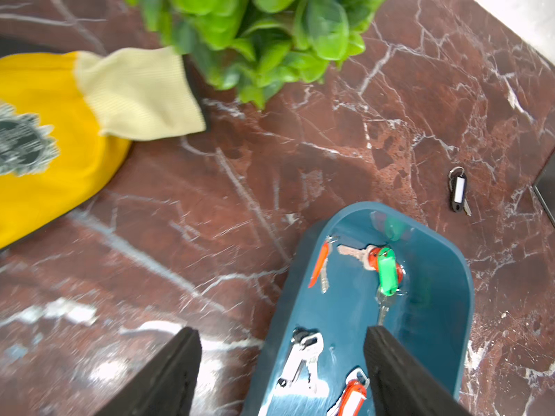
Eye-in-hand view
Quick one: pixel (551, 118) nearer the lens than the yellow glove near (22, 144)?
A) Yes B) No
B)
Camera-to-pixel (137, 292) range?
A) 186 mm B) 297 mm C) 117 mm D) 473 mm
A)
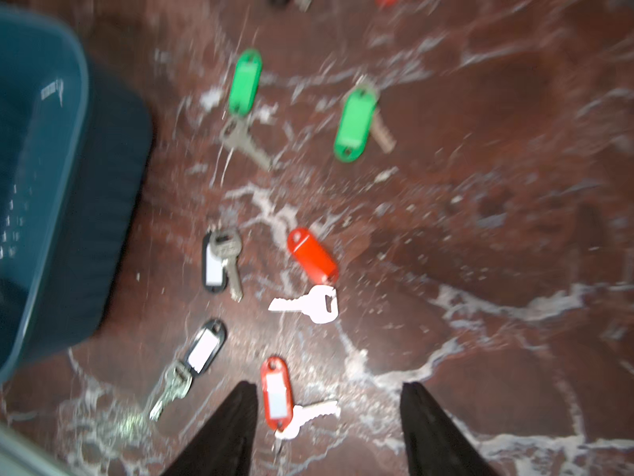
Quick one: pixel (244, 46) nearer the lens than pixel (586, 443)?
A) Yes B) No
B)
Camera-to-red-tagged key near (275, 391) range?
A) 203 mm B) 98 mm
A)
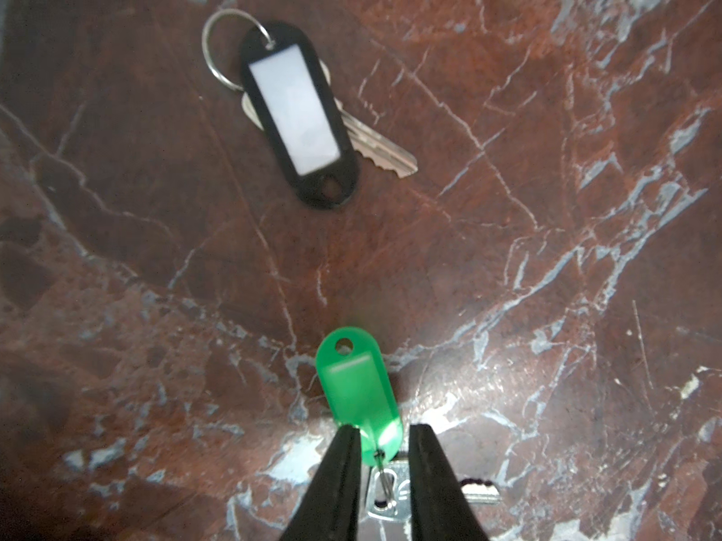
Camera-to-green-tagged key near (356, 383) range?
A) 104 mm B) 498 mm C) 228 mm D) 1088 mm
A)
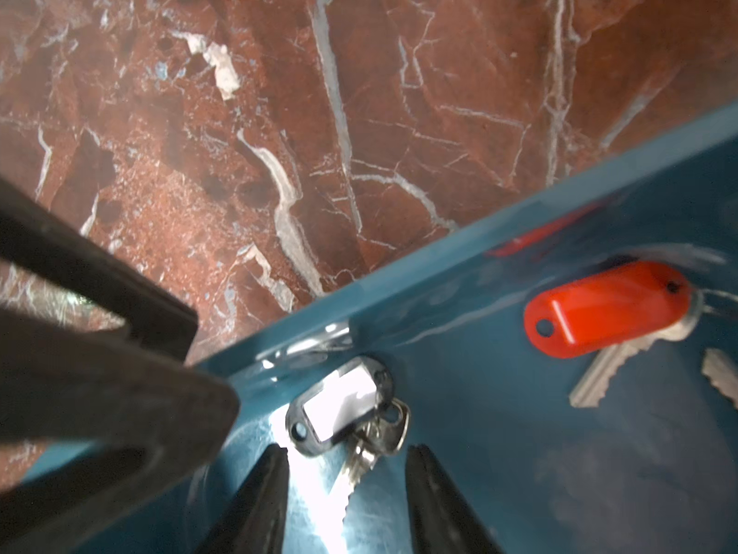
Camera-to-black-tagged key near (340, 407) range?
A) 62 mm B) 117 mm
B)
